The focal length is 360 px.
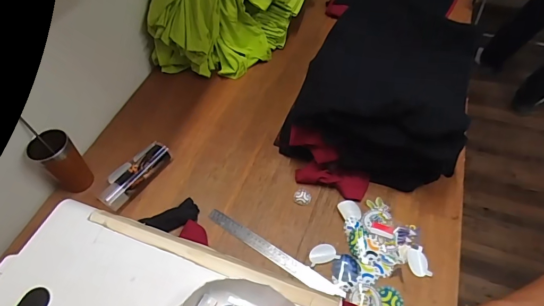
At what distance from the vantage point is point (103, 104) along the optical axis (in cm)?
105.5

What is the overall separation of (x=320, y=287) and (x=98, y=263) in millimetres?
392

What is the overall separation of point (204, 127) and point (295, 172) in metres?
0.28

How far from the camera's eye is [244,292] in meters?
0.50

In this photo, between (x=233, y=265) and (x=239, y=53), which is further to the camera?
(x=239, y=53)

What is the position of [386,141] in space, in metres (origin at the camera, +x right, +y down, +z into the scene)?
(0.222, -0.022, 0.697)

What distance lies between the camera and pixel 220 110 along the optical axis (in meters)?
1.00

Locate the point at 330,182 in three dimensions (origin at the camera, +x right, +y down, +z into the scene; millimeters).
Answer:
(131, 66, 802)

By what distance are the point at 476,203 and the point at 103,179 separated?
5.022ft

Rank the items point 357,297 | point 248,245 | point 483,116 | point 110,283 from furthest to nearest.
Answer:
point 483,116
point 248,245
point 357,297
point 110,283

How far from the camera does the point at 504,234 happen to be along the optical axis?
5.093 ft

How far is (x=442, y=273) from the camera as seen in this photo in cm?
68.8

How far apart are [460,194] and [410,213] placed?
4.81 inches

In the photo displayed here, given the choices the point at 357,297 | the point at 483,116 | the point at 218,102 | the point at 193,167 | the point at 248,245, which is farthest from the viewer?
the point at 483,116

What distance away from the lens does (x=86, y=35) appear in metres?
0.95

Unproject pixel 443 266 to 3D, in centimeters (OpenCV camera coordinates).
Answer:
(33.3, 22.0, 69.6)

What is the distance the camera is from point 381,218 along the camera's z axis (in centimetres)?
76.2

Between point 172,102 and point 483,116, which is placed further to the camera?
point 483,116

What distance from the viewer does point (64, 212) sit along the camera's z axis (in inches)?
24.16

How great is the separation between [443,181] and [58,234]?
0.75 m

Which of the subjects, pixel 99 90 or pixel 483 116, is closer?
pixel 99 90

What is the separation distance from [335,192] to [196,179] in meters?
0.32

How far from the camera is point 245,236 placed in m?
0.76
